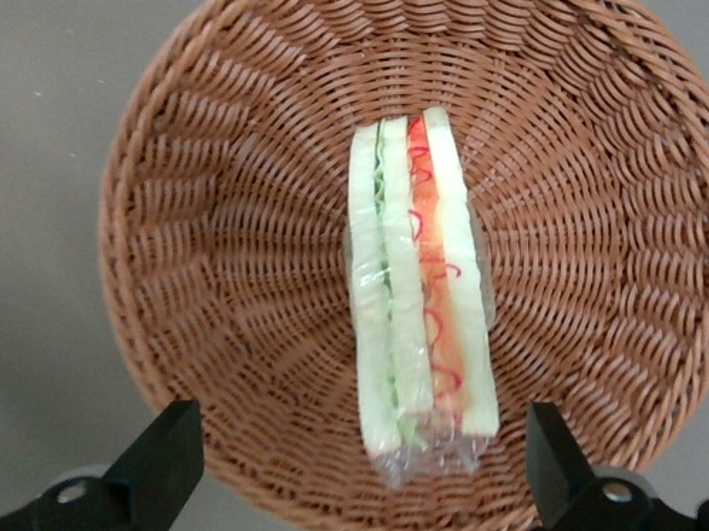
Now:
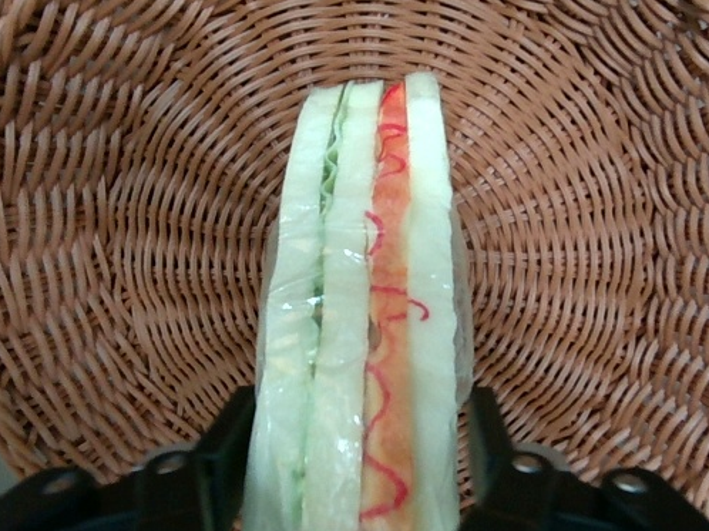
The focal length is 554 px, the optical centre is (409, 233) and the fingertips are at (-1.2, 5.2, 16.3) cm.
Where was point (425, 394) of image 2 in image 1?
[466, 321]
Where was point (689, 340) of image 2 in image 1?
[658, 280]
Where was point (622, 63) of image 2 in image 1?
[580, 81]
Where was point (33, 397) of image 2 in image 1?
[178, 377]
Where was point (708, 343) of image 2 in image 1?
[670, 280]
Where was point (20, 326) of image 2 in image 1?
[164, 325]
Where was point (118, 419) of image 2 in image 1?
[236, 390]
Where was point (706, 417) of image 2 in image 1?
[675, 335]
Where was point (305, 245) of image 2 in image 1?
[371, 237]
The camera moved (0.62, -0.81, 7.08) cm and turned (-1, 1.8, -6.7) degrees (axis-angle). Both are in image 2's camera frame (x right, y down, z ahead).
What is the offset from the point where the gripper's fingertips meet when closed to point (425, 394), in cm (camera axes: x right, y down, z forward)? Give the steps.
In image 1: (466, 321)
Lens distortion: small
Without the rotation = (466, 321) rotated by (1, -1.8, 6.7) degrees = (438, 316)
Shift in y = 316 - 394 = -78 px
Pixels from centre = 316 - 233 = 83 px
Depth = (focal length × move down - pixels from centre × move ahead) / shift = (554 × (-0.81) - 83 × 7.08) / (-78) = (-448.74 - 587.64) / (-78) = -1036.38 / (-78) = 13.3 cm
Right of the camera = (x - centre x) × depth / focal length = (425 - 409) × 13.3 / 554 = 0.4 cm
Down from the camera = (y - centre y) × depth / focal length = (394 - 233) × 13.3 / 554 = 3.9 cm
Offset = (right, down, depth) - fingertips = (0.4, 3.9, 13.3) - (-1.2, 5.2, 16.3) = (1.6, -1.3, -3.0) cm
Would the fingertips close on that exact spot? no
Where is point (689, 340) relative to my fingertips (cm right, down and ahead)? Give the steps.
In image 1: (658, 280)
Lens distortion: small
Without the rotation = (658, 280) rotated by (1, -1.8, 6.7) degrees = (631, 297)
Shift in x = 631 - 689 = -58 px
Pixels from centre = 631 - 409 = 222 px
Depth = (focal length × move right - pixels from centre × move ahead) / shift = (554 × 0.62 - 222 × 7.08) / (-58) = (343.48 - 1571.76) / (-58) = -1228.28 / (-58) = 21.2 cm
Right of the camera = (x - centre x) × depth / focal length = (689 - 409) × 21.2 / 554 = 10.7 cm
Down from the camera = (y - centre y) × depth / focal length = (340 - 233) × 21.2 / 554 = 4.1 cm
Offset = (right, down, depth) - fingertips = (10.7, 4.1, 21.2) - (-1.2, 5.2, 16.3) = (11.9, -1.1, 4.9) cm
Would the fingertips close on that exact spot? no
